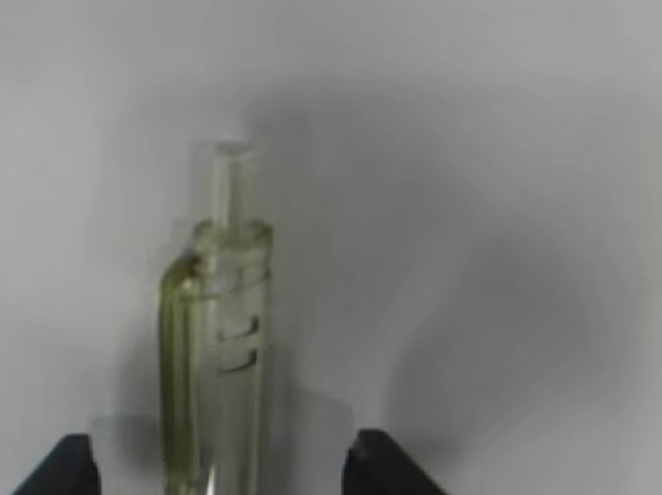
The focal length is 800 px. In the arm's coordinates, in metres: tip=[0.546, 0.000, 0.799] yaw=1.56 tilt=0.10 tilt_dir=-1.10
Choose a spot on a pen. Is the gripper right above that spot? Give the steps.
Pen: at (222, 466)
Going straight down, the gripper lands at: (217, 456)
Error right in the image ≈ 0.001 m
Error up in the image ≈ 0.002 m
Image right, in the arm's axes = (cos(yaw), sin(yaw)) = (cos(1.56), sin(1.56)) = (0.011, 1.000)
Image up, in the arm's axes = (-sin(yaw), cos(yaw)) = (-1.000, 0.011)
Move = error right × image right + error up × image up = 0.001 × (0.011, 1.000) + 0.002 × (-1.000, 0.011) = (-0.002, 0.001) m
Target = tip + move = (0.546, 0.000) + (-0.002, 0.001) = (0.544, 0.001) m
Distance to move = √((-0.002)² + 0.001²) = 0.002 m
Lined up (within 0.02 m)? 0.002 < 0.02, so yes
